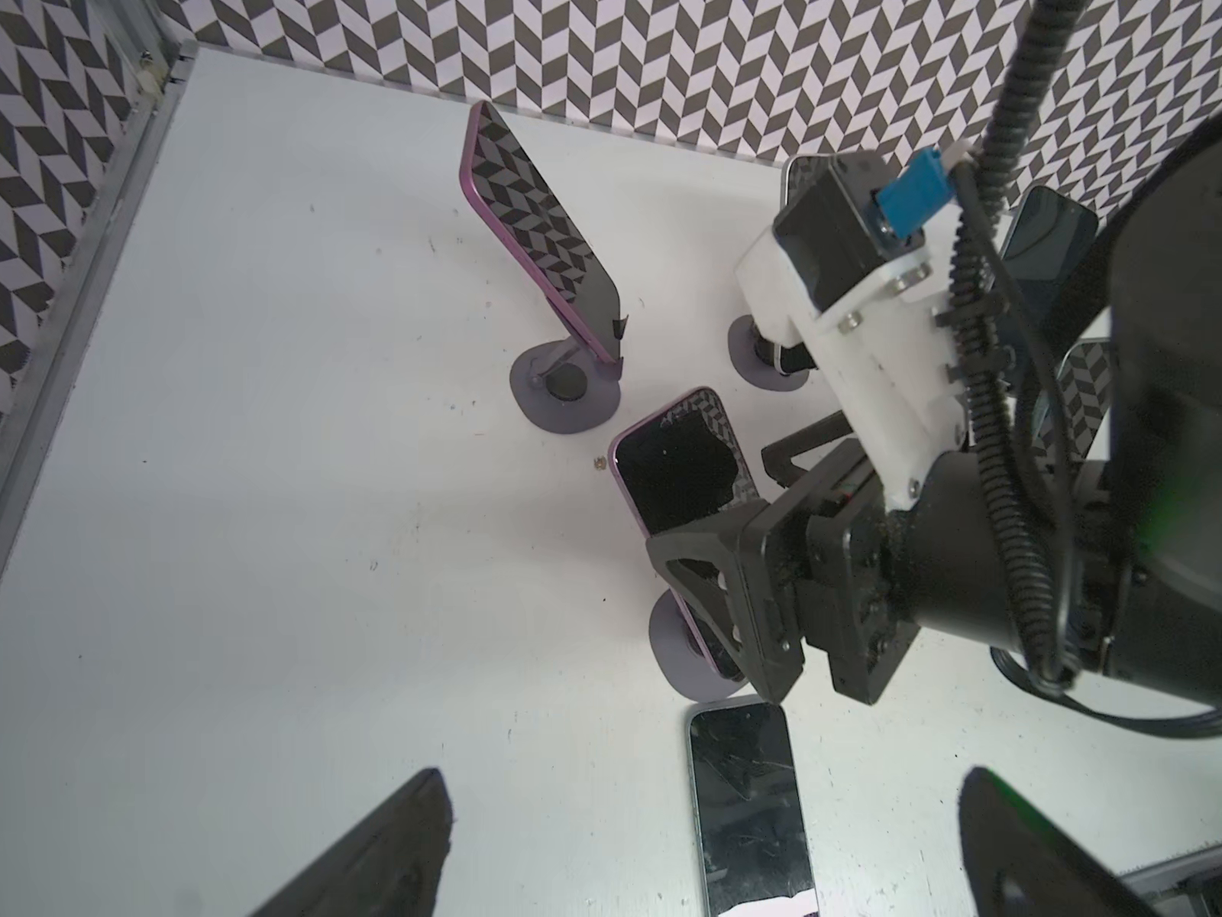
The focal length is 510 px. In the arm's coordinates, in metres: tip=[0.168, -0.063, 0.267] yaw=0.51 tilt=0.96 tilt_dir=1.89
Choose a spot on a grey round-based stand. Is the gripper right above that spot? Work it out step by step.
Grey round-based stand: at (686, 670)
Spot straight below the gripper: (571, 770)
Error right in the image: about 0.073 m
Error up in the image: about 0.057 m
Image right, in the arm's axes = (cos(yaw), sin(yaw)) = (cos(0.51), sin(0.51)) = (0.873, 0.488)
Image up, in the arm's axes = (-sin(yaw), cos(yaw)) = (-0.488, 0.873)
Move = error right * image right + error up * image up = 0.073 * (0.873, 0.488) + 0.057 * (-0.488, 0.873) = (0.036, 0.085) m
Goal = tip + move = (0.168, -0.063) + (0.036, 0.085) = (0.204, 0.022) m
Distance to move = sqrt(0.036^2 + 0.085^2) = 0.092 m
Lined up (within 0.02 m)? 0.092 >= 0.02, so no
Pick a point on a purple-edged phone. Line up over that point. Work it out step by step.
Purple-edged phone: at (676, 460)
Spot straight below the gripper: (571, 770)
Error right in the image: about 0.032 m
Error up in the image: about 0.139 m
Image right, in the arm's axes = (cos(yaw), sin(yaw)) = (cos(0.51), sin(0.51)) = (0.873, 0.488)
Image up, in the arm's axes = (-sin(yaw), cos(yaw)) = (-0.488, 0.873)
Move = error right * image right + error up * image up = 0.032 * (0.873, 0.488) + 0.139 * (-0.488, 0.873) = (-0.040, 0.137) m
Goal = tip + move = (0.168, -0.063) + (-0.040, 0.137) = (0.128, 0.074) m
Distance to move = sqrt((-0.040)^2 + 0.137^2) = 0.143 m
Lined up already (within 0.02 m)? 0.143 >= 0.02, so no
